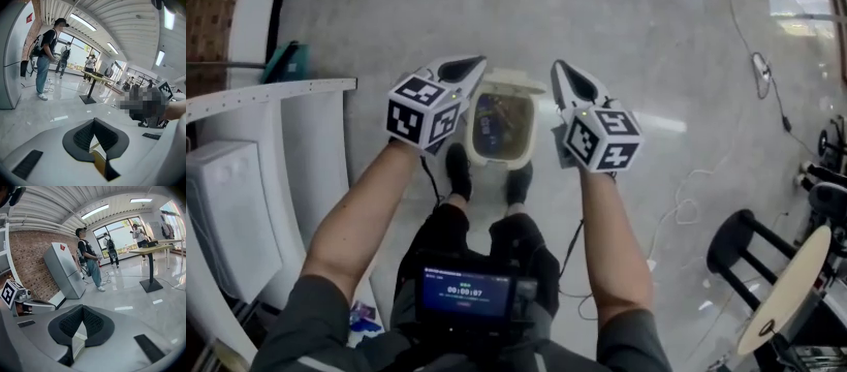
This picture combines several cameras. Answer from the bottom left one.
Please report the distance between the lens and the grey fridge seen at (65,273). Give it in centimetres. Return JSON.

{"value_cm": 107.0}

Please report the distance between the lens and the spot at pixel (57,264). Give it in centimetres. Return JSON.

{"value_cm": 100.5}

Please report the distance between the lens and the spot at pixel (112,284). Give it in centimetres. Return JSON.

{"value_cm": 142.5}

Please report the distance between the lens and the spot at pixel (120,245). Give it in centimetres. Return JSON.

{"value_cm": 303.4}

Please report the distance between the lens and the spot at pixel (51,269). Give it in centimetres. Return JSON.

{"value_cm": 113.1}

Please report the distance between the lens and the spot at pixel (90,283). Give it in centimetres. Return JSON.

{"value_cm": 201.4}

